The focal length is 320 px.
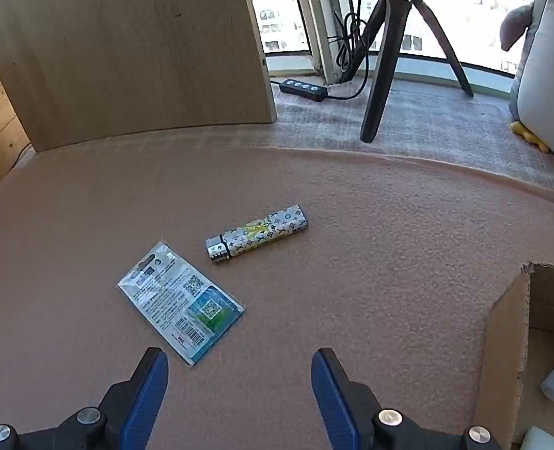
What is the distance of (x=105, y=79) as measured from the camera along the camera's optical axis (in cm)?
38.1

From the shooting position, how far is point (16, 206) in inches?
16.60

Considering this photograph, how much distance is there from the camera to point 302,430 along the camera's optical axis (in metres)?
0.160

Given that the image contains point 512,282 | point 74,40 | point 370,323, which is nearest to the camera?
point 512,282

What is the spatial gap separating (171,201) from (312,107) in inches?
7.94

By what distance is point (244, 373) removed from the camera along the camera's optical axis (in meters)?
0.190

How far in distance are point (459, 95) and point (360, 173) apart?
22.3cm

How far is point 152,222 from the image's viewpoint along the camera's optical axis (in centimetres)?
30.0

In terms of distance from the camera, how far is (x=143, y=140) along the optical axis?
1.362 feet

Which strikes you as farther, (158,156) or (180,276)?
(158,156)

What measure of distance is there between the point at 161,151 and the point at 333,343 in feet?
1.028

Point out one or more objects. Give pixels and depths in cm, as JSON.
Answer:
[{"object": "flat blue-and-white packet", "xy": [181, 309], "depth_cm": 22.2}, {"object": "cardboard box", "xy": [510, 327], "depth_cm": 13.0}, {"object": "tripod", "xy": [391, 32], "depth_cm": 25.6}, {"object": "wooden board", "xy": [123, 32], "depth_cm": 32.3}, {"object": "power strip", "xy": [303, 89], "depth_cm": 38.9}, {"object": "patterned lighter", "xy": [257, 234], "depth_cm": 24.9}]

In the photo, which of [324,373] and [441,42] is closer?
[324,373]

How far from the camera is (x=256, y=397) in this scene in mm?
179

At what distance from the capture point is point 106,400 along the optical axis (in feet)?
0.233

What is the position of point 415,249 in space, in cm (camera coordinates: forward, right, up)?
(22.4, 10.5, -1.6)

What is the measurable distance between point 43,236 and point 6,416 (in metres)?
0.237

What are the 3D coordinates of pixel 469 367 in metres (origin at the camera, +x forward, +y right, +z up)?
(0.162, 0.127, -0.084)
